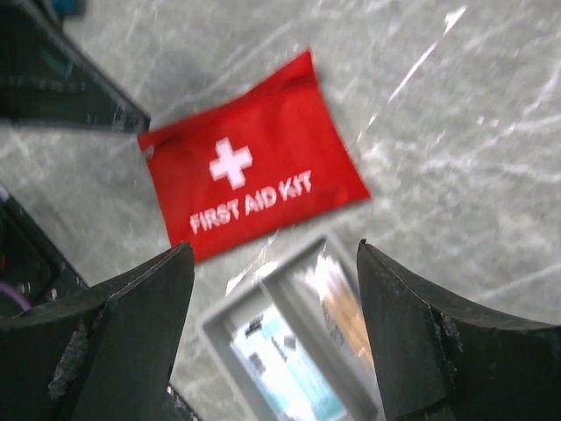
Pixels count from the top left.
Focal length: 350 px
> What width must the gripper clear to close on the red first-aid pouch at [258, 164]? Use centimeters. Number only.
11.2
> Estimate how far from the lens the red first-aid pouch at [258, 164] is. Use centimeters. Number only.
27.4
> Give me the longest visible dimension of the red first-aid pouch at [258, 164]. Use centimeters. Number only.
17.1
